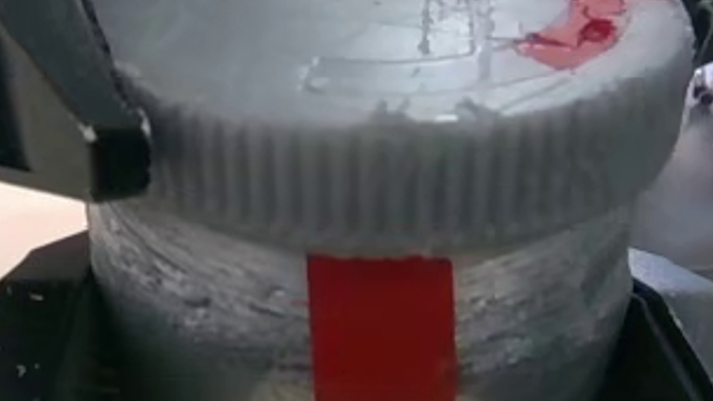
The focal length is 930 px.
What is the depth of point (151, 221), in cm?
6.7
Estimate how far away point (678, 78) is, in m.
0.064
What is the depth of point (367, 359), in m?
0.064
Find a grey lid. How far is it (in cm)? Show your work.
Location: (350, 85)
Opposite edges: (120, 72), (688, 72)
Span in pixels = 688 - 120 = 568 px
Actual span: about 3.9 cm
Depth = focal length * actual span / span in pixels = 930 * 3.9 / 568 = 6.4 cm
